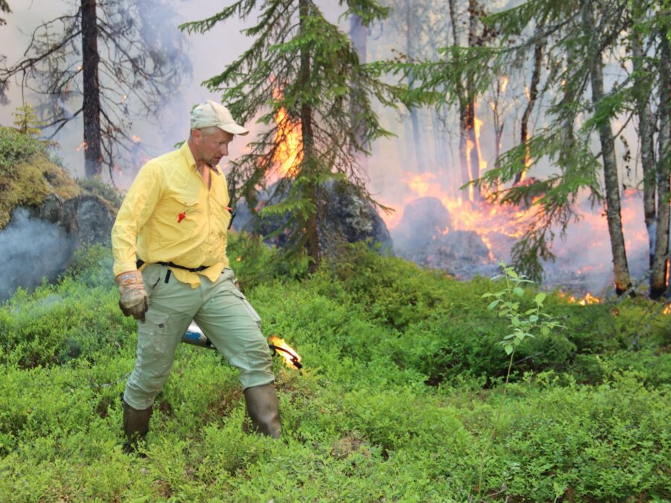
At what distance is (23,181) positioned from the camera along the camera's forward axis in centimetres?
874

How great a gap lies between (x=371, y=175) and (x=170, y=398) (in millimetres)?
30126

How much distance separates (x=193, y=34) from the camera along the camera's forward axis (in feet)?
58.1

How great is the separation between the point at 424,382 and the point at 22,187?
22.8ft

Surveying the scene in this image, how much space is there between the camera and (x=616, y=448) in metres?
3.93

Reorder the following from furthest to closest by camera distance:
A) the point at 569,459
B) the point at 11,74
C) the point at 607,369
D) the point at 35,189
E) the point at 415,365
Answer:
the point at 11,74, the point at 35,189, the point at 415,365, the point at 607,369, the point at 569,459

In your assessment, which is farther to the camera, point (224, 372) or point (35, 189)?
point (35, 189)

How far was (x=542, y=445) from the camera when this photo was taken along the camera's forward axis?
393 centimetres

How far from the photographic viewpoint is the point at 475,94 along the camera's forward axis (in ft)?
23.8

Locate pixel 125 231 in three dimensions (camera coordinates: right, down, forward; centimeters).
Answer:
(-150, -14, 387)

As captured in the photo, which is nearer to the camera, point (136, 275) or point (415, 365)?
point (136, 275)

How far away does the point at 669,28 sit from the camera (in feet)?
17.4

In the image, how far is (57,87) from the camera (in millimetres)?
13696

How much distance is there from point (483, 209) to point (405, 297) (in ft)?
48.8

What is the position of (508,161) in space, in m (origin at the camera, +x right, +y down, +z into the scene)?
(2.13, -1.10, 6.78)

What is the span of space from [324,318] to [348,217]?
7.56 metres

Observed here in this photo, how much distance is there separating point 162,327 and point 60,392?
1.57 meters

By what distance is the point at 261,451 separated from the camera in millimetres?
3848

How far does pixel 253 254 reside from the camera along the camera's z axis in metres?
9.63

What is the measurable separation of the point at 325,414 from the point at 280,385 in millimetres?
857

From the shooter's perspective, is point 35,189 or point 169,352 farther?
point 35,189

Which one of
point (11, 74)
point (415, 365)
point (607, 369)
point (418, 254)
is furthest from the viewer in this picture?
point (418, 254)

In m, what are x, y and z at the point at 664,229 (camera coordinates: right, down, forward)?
(6.38, -0.44, 10.79)
